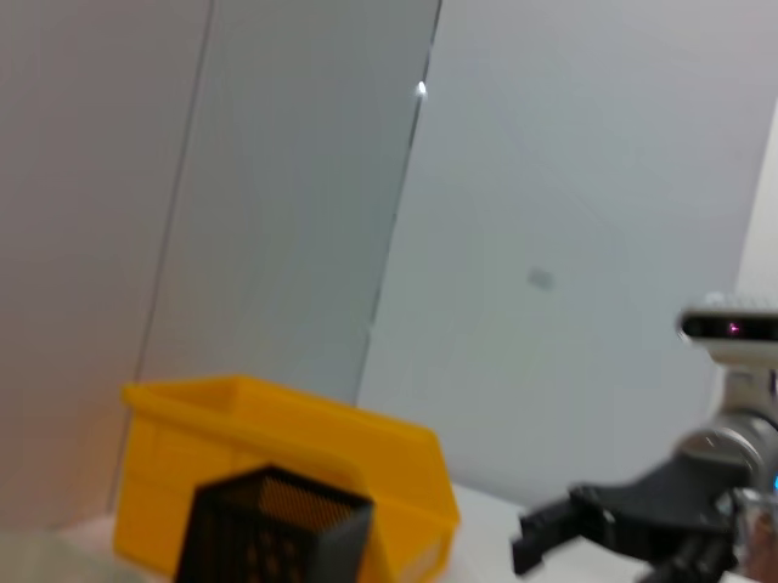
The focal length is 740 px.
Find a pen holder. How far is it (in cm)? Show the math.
Location: (266, 530)
Edge pixels: (187, 524), (370, 524)
Size in the image = 370 - 187 = 183 px
True size ≈ 9.4 cm
Depth = focal length × true size / size in the image = 740 × 9.4 / 183 = 38.0 cm
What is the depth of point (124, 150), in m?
0.52
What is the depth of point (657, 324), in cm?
82.6
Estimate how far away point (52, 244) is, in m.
0.48
